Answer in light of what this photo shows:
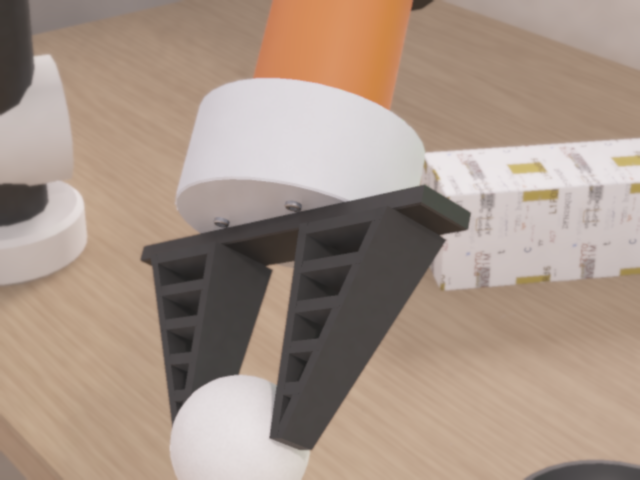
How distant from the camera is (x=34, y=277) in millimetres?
866

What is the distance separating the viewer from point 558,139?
1079 millimetres

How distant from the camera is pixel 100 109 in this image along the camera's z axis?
113.9cm

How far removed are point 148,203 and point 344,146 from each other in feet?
2.060

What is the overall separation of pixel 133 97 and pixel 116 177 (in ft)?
0.552

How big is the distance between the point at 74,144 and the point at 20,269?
23.5 centimetres

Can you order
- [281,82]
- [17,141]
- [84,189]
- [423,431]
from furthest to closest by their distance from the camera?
1. [84,189]
2. [17,141]
3. [423,431]
4. [281,82]

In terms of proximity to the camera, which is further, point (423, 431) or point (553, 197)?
point (553, 197)

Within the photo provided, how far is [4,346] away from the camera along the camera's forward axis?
80.0 cm

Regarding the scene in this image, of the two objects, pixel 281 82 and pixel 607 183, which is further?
pixel 607 183

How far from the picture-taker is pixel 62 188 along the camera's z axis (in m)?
0.918

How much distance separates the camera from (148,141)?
107.7 centimetres

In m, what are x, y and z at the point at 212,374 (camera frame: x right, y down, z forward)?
(-0.033, 0.041, 0.387)

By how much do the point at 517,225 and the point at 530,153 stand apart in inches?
2.53

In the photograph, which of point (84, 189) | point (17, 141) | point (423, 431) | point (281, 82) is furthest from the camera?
point (84, 189)

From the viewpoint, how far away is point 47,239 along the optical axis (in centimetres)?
86.2

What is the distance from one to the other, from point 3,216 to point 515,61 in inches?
22.67

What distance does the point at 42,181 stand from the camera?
2.844 ft

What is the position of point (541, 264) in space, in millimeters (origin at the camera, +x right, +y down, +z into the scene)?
(149, 16, 861)

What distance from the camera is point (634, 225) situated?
0.858m

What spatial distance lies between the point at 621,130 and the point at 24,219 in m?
0.517

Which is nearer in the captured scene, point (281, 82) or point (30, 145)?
point (281, 82)

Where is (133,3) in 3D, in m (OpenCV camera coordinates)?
(-0.200, -0.254, 1.374)
